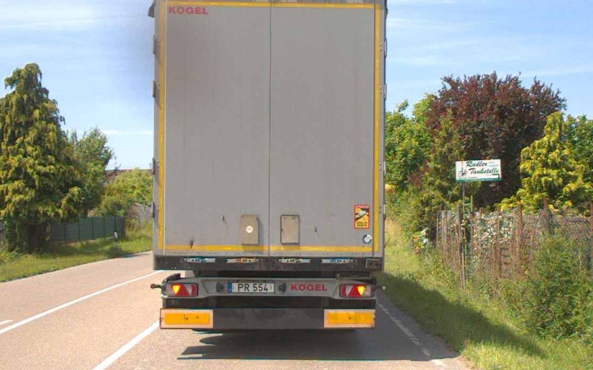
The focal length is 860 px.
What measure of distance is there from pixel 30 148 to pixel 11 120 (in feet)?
4.76

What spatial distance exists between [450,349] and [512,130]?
2554 cm

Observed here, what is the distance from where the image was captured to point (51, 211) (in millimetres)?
34683

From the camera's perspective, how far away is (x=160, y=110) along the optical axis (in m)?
9.38

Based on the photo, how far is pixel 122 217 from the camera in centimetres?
5080

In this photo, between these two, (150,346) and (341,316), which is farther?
(150,346)

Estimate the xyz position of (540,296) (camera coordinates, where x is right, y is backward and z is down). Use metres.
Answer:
(3.36, -11.77, 1.46)

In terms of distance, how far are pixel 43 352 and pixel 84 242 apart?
3425 cm

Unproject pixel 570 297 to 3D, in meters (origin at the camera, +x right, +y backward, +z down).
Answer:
(3.56, -11.07, 1.40)

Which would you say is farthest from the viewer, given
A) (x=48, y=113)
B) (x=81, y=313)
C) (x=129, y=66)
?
(x=48, y=113)

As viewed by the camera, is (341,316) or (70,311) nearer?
(341,316)

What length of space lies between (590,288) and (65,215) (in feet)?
89.9

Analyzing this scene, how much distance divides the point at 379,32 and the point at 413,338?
158 inches

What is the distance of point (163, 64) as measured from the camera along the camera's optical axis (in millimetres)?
9387

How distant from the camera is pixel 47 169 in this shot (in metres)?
34.8

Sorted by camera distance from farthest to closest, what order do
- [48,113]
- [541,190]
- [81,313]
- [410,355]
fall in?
[48,113]
[541,190]
[81,313]
[410,355]

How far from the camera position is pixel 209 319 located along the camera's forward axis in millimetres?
9377

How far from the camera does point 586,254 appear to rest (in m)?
11.5

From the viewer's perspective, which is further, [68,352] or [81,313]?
[81,313]

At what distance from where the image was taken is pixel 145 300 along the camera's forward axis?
1655 centimetres

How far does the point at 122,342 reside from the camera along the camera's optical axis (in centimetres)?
1088

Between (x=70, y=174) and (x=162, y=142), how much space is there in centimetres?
2769

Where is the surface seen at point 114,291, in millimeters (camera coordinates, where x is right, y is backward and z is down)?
(-3880, -18427, 2178)
